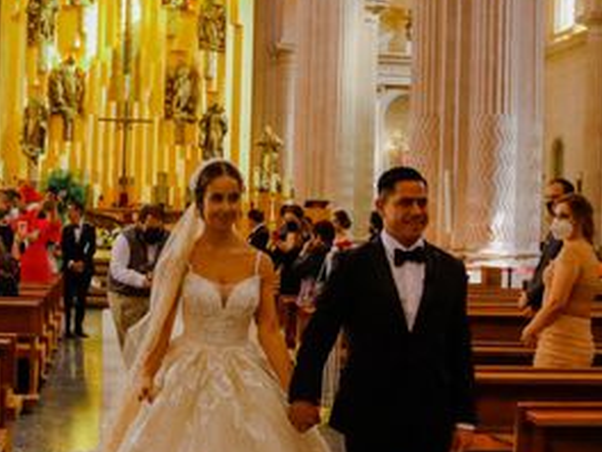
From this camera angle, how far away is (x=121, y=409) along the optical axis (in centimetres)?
468

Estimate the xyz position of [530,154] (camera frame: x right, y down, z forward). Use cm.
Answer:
(292, -93, 1430)

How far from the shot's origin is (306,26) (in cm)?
2221

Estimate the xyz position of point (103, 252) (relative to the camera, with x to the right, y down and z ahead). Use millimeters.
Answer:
(-4220, 560, 22641)

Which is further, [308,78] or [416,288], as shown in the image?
[308,78]

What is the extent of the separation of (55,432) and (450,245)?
716cm

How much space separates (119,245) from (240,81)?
80.8ft

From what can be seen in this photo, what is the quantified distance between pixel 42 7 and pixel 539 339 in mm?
26432

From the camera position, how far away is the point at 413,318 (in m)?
4.06

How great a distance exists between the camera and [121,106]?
101 feet

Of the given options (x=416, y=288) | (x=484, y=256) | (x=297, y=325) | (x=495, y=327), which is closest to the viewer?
(x=416, y=288)

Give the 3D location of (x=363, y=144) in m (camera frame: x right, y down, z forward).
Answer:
(1.26, -1.67, 22.38)

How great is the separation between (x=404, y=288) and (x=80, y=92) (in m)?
27.6

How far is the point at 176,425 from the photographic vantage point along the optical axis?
4250 millimetres

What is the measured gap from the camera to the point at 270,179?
84.3 feet

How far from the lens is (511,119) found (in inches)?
556

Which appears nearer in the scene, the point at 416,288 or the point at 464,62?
the point at 416,288

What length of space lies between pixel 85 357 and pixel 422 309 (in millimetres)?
8389

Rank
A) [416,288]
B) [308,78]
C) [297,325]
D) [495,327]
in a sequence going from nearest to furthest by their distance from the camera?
[416,288], [495,327], [297,325], [308,78]

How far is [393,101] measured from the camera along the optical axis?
28.9 metres

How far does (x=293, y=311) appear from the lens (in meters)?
11.2

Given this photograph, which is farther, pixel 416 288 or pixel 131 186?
pixel 131 186

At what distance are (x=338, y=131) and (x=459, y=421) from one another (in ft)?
58.4
